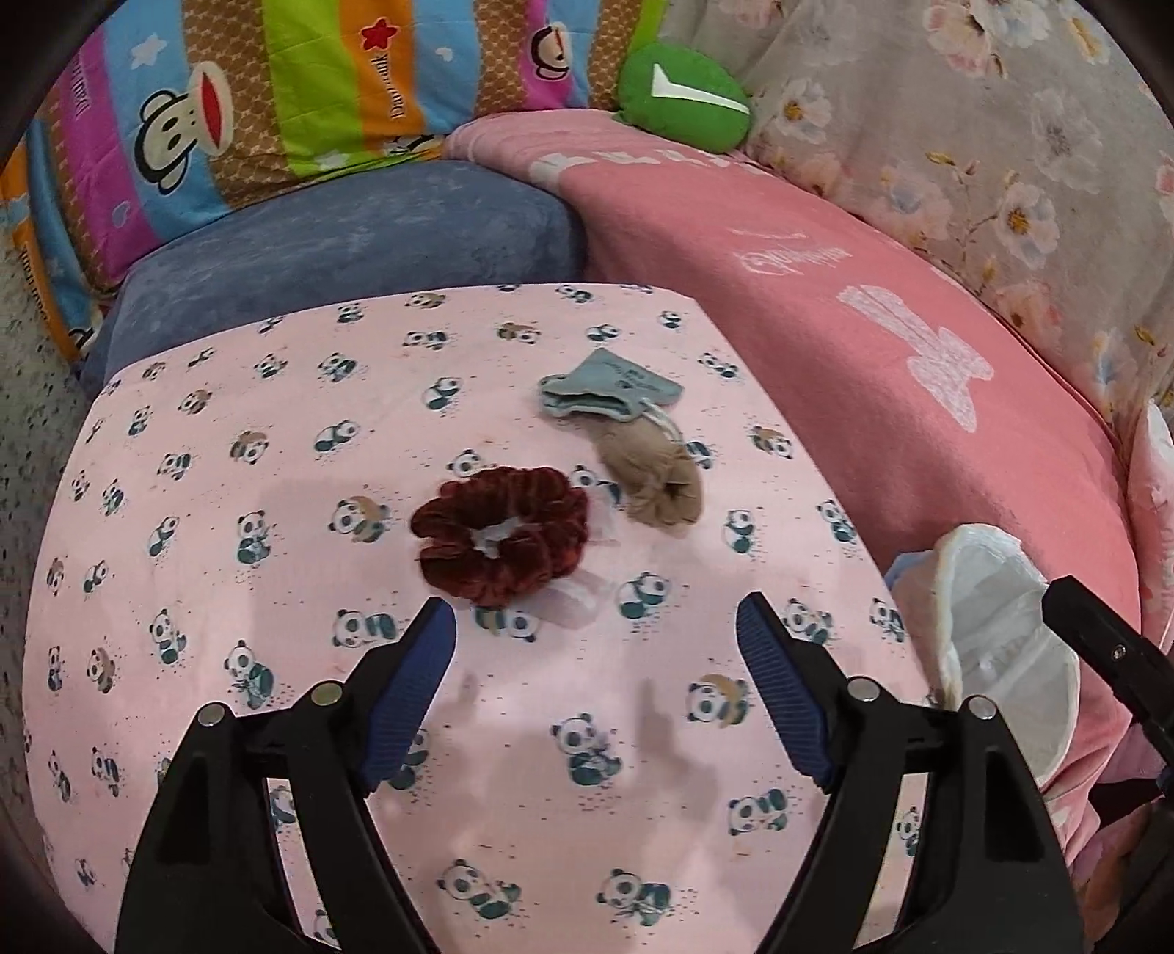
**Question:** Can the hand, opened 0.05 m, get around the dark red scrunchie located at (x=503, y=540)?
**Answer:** no

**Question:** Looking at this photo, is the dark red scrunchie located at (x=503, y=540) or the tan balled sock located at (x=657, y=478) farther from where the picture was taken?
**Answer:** tan balled sock

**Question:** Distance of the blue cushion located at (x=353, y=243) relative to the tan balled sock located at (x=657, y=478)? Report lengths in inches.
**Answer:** 19.3

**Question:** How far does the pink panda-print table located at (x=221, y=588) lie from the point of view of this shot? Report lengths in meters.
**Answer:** 0.184

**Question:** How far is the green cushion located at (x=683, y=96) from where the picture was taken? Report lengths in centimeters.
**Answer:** 77.3

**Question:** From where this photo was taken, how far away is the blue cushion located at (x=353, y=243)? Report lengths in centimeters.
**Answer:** 44.5

